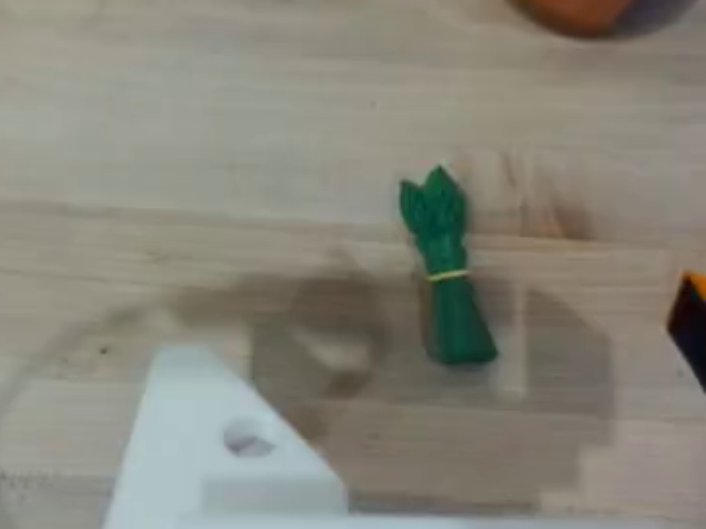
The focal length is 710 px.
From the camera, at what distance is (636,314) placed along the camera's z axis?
1.225 feet

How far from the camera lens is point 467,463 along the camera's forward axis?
361 millimetres

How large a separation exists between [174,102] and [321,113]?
8.0 centimetres

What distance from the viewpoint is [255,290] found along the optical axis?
36.8cm

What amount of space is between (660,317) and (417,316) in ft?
0.419

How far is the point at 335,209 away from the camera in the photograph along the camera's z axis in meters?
0.375

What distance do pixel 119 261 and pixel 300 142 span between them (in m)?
0.114

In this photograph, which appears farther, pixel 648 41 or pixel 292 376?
pixel 648 41

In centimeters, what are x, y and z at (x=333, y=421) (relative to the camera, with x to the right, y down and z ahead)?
(-1.0, 8.0, 36.1)

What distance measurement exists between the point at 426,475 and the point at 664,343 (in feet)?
0.465

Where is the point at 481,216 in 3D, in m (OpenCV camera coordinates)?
(0.068, -0.025, 0.377)

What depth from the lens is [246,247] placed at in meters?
0.371

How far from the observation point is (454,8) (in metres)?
0.393

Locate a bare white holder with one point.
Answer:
(236, 487)

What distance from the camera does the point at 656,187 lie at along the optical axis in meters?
0.382

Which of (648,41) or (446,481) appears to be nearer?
(446,481)

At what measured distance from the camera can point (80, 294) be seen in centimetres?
36.5

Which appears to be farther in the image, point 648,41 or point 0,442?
point 648,41
